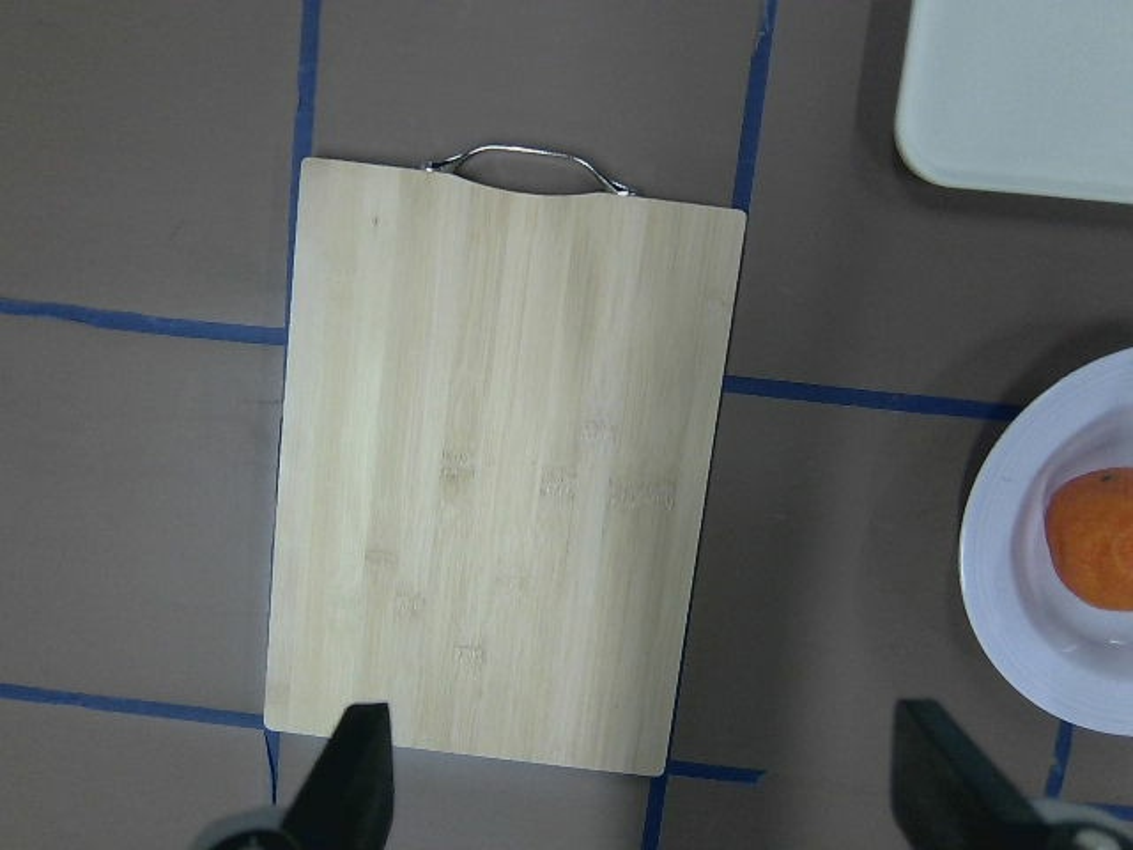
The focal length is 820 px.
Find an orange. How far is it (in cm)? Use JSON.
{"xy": [1091, 505], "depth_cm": 42.9}
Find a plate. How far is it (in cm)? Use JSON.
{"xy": [1064, 650], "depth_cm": 46.6}
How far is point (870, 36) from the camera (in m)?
0.435
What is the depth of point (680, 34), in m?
0.438
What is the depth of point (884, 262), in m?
0.454
